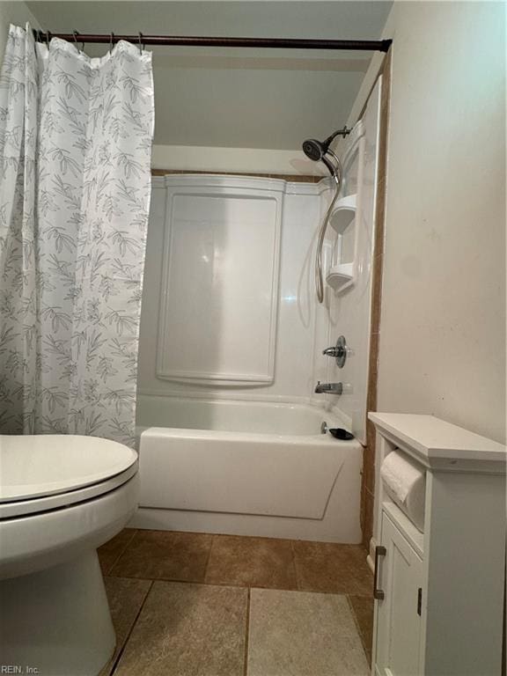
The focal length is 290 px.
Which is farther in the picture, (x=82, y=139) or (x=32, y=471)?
(x=82, y=139)

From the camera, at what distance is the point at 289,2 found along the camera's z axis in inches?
41.1

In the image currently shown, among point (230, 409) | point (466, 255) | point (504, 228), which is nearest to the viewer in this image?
point (504, 228)

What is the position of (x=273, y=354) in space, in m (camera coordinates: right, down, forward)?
(0.13, 0.10, 1.84)

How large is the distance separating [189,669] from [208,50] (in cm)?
202

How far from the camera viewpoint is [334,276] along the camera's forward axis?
1479mm

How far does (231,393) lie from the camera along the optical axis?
1.84 metres

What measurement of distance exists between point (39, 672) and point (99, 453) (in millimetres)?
398

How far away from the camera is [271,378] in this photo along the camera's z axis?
1831 millimetres

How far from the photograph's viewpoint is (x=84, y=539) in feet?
1.77

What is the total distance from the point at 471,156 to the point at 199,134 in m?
1.63

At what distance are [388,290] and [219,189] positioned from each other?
4.40 ft

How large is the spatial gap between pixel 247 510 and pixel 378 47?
5.76 ft

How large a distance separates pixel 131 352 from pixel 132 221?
459mm

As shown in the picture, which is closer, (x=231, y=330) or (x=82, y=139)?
(x=82, y=139)

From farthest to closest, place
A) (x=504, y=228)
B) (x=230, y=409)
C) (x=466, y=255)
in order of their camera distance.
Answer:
(x=230, y=409), (x=466, y=255), (x=504, y=228)

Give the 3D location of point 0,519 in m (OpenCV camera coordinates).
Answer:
(-0.41, 0.29, 0.47)

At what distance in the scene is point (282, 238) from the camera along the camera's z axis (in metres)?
1.88

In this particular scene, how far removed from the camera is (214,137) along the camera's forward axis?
178 cm

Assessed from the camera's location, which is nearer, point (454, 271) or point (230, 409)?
point (454, 271)

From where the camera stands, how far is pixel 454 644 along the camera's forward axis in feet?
1.38

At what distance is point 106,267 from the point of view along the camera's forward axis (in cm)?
101

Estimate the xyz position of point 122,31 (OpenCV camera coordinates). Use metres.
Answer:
(-0.54, -1.27, 1.20)
